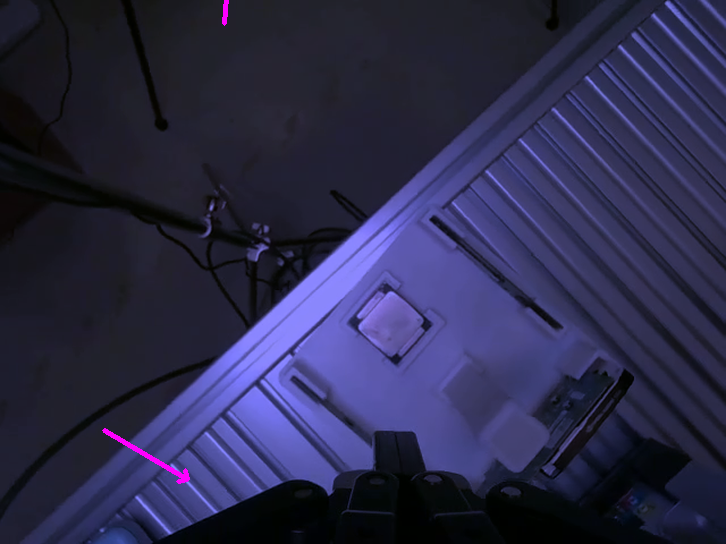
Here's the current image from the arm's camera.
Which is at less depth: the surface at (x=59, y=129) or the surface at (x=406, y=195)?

the surface at (x=406, y=195)

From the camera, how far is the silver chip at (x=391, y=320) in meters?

Depth: 0.356 meters.

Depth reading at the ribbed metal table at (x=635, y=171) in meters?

0.383 meters.

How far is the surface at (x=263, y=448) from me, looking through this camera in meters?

It's 0.377 meters away.

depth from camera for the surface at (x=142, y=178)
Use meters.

About 1.261 meters.

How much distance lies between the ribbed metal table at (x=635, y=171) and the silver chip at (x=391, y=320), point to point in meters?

approx 0.249 meters

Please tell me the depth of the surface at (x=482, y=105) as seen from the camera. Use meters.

Its depth is about 1.254 meters.

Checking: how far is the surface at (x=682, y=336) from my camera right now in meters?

I'd say 0.379 meters.

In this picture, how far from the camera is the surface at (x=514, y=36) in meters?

About 1.265 meters from the camera.

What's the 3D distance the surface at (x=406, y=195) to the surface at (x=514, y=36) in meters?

I'd say 1.149 meters.

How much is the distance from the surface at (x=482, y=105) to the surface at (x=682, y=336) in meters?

Roughly 1.027 meters.

